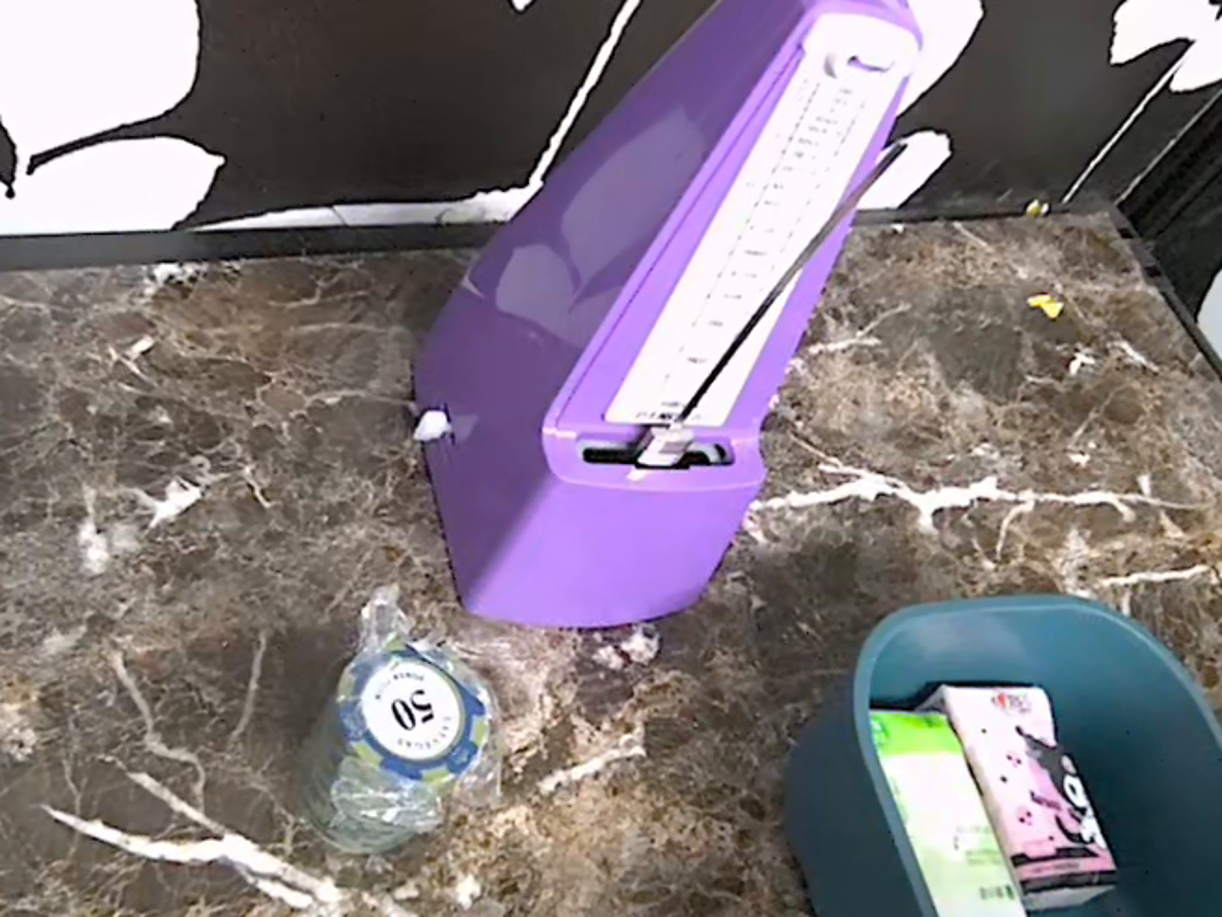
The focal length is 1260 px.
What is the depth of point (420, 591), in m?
0.408
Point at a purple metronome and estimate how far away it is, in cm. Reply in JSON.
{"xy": [630, 314], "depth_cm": 35.1}
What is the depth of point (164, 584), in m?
0.371
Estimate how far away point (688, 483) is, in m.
0.392
